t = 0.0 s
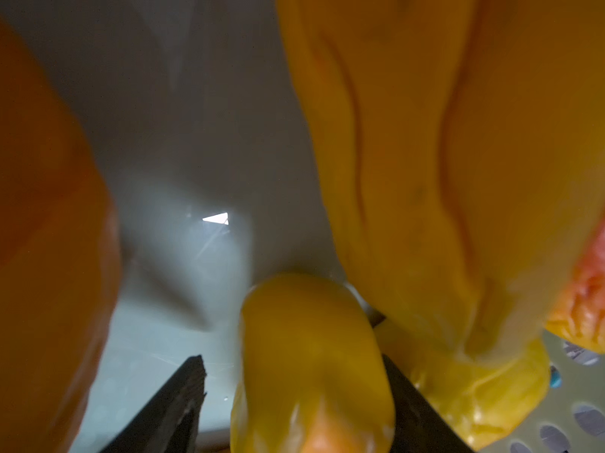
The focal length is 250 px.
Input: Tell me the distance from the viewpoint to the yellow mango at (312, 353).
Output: I'd estimate 7.0 cm.
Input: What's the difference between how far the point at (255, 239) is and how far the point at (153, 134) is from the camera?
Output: The point at (255, 239) is 2.4 cm farther back.
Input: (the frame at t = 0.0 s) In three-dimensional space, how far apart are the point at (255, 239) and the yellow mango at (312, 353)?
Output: They're about 3.6 cm apart.
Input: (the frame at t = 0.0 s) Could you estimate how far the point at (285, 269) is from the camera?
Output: Estimated at 9.3 cm.
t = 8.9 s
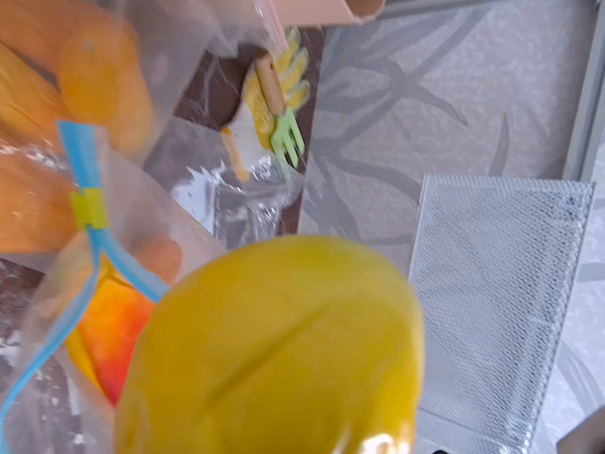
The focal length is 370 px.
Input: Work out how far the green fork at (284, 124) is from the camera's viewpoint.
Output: About 57.3 cm.
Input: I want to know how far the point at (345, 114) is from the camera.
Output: I'd say 73.5 cm.
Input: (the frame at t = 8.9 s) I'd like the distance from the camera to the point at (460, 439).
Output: 59.7 cm from the camera.
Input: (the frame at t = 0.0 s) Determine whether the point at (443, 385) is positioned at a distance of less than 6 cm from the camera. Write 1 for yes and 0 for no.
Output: 0
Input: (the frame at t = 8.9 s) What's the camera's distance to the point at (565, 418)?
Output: Depth: 58.0 cm.
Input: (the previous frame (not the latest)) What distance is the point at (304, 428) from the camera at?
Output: The camera is 6.2 cm from the point at (304, 428).
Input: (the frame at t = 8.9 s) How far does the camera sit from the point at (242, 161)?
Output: 48.7 cm, roughly.
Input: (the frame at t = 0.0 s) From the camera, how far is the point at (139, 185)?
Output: Estimated at 6.4 cm.
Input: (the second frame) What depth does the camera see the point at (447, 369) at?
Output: Maybe 63.1 cm.
